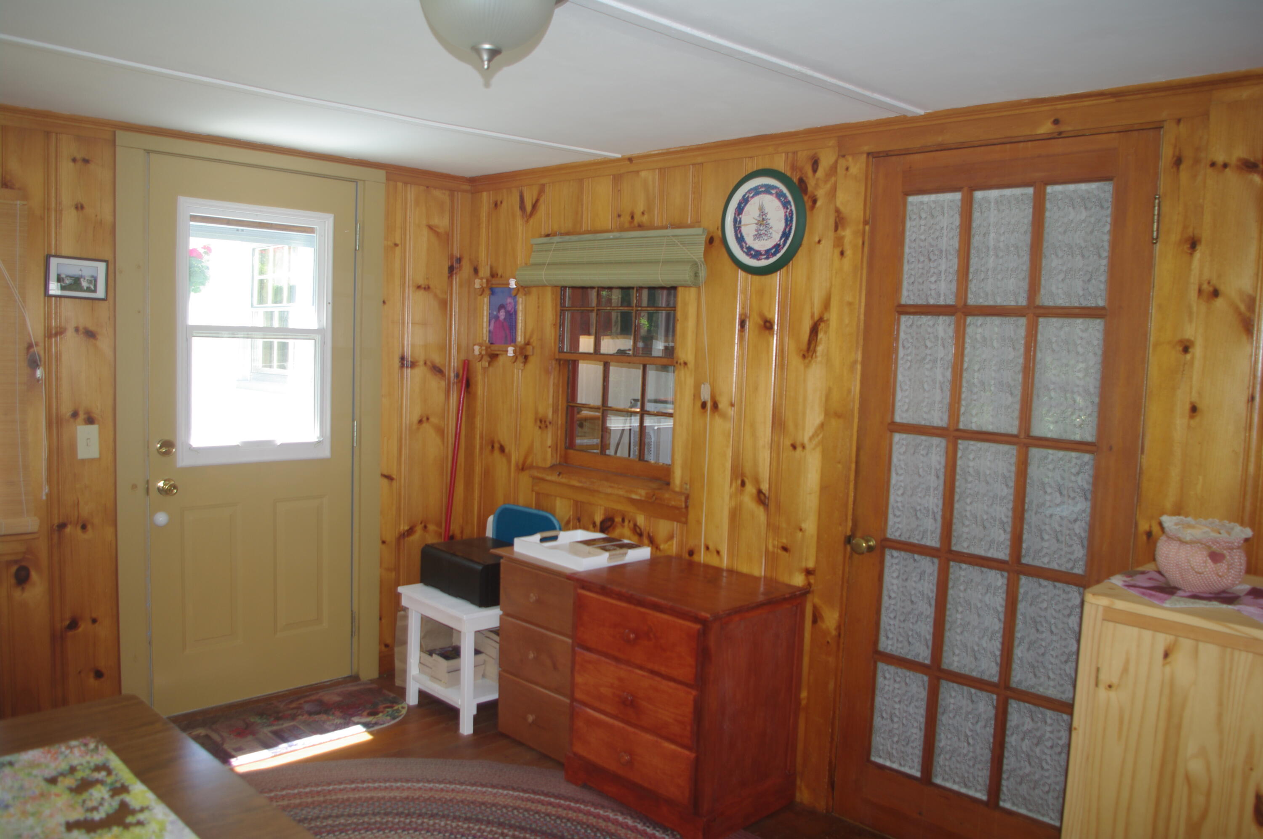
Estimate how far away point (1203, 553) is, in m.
2.010
